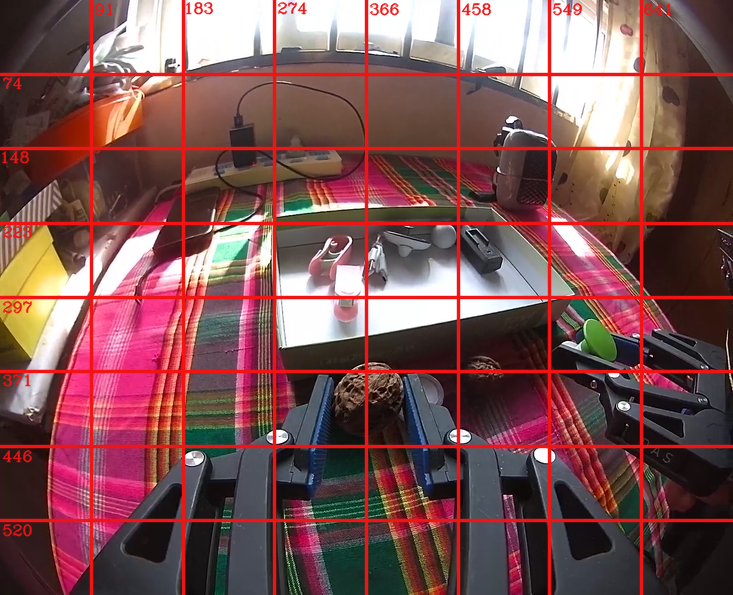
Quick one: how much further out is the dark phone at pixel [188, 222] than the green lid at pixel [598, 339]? 14.5 cm
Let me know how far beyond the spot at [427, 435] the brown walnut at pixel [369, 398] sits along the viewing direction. 2.1 cm
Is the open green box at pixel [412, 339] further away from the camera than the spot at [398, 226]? no
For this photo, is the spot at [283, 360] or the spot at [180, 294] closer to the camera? the spot at [283, 360]
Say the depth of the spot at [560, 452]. 14.1 cm
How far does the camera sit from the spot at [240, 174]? 35.9 cm
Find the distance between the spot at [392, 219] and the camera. 27.0 cm
